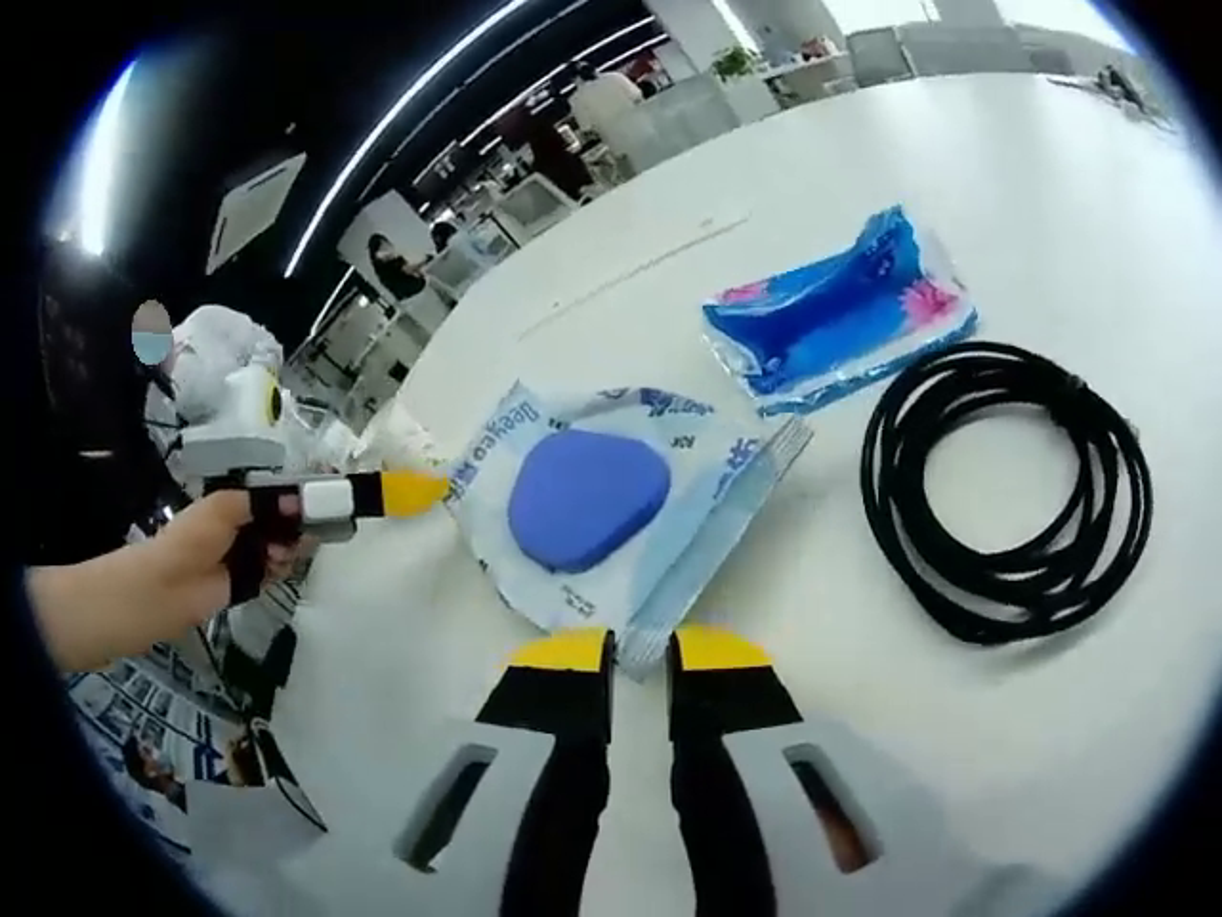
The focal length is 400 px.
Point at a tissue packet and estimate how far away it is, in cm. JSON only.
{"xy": [728, 463], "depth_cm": 14.7}
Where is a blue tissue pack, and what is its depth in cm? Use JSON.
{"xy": [804, 335], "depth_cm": 18.6}
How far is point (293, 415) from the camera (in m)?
0.287
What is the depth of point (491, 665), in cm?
18.4
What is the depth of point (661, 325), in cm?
28.9
